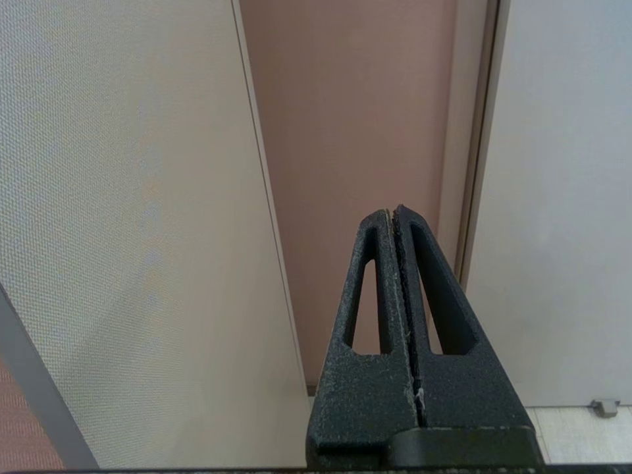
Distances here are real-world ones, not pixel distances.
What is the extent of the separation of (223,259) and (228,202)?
0.183 ft

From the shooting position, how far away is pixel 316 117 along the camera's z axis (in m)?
0.597

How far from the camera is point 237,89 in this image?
0.456m

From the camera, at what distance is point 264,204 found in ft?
1.794

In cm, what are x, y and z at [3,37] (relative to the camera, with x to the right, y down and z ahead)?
(-12.2, -7.8, 17.8)

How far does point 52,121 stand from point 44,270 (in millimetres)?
67

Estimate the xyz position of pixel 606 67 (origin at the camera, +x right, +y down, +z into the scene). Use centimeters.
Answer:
(33.4, -19.6, 46.5)

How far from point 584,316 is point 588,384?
191mm

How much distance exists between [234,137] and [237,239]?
0.103 m

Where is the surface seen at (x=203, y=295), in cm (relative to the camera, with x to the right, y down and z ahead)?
(-9.2, 4.8, 36.2)

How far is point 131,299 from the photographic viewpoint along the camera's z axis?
261mm

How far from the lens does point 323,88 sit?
57.2 cm

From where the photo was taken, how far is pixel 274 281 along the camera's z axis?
0.591m

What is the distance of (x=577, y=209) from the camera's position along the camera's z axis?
22.49 inches

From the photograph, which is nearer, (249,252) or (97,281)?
(97,281)

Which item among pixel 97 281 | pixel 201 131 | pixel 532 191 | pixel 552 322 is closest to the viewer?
pixel 97 281

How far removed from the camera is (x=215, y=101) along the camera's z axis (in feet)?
1.287

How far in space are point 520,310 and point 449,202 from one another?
0.788ft

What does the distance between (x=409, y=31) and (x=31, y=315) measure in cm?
49.1

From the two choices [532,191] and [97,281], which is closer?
[97,281]

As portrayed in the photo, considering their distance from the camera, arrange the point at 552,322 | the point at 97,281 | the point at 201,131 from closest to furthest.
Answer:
the point at 97,281 → the point at 201,131 → the point at 552,322

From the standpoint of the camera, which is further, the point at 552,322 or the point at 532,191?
the point at 552,322

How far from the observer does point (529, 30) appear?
0.459m
